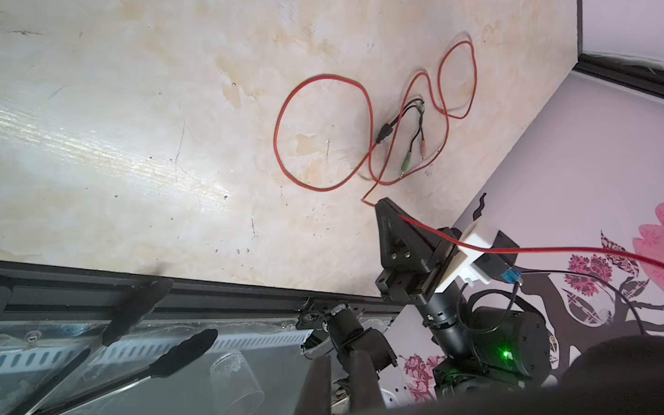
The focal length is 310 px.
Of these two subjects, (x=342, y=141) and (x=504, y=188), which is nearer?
(x=342, y=141)

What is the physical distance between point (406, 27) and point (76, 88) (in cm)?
34.9

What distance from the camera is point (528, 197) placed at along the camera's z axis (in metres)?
0.783

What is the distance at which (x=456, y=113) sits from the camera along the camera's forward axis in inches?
21.61

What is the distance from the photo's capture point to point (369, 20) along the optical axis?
352mm

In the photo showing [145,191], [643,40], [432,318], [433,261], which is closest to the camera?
[145,191]

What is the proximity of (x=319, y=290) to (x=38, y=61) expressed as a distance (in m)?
0.492

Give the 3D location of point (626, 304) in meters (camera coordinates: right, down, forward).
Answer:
(0.604, 0.185, 0.636)

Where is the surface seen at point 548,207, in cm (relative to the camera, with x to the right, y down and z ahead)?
(52.9, 0.0, 75.3)

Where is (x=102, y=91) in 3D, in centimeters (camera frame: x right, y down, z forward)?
(-18.5, -8.8, 25.2)

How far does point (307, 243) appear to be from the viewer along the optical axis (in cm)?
50.8

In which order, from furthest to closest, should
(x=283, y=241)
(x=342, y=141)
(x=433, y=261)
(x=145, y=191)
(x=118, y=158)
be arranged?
(x=283, y=241)
(x=342, y=141)
(x=433, y=261)
(x=145, y=191)
(x=118, y=158)

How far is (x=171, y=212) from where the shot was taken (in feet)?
1.131

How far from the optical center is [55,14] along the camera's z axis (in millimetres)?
214

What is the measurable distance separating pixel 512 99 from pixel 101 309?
76.2 cm

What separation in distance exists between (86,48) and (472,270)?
1.224 feet

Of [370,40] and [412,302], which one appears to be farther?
[370,40]

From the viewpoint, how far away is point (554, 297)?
0.709 meters

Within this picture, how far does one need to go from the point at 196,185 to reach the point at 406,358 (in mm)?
762

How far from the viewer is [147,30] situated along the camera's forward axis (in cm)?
24.6

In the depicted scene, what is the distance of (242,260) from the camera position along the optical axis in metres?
0.446

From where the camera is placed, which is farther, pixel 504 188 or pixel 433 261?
pixel 504 188

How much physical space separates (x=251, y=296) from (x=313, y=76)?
327 millimetres
